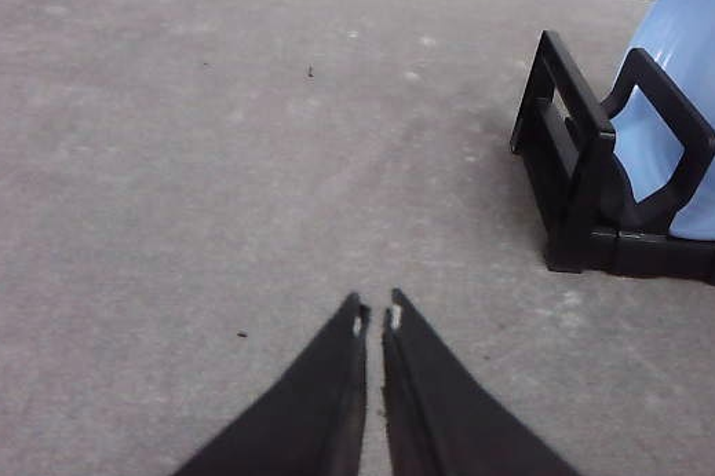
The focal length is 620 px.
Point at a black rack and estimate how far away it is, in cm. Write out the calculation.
Position in the image: (601, 230)
Edge pixels: (649, 276), (667, 75)
Apparent size = √((667 − 649)² + (276 − 75)²) = 202 px
Physical size ≈ 10.4 cm
Distance from the camera = focal length × physical size / apparent size = 620 × 10.4 / 202 = 31.9 cm
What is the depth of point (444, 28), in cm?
57.7
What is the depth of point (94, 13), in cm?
51.2
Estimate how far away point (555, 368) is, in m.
0.26
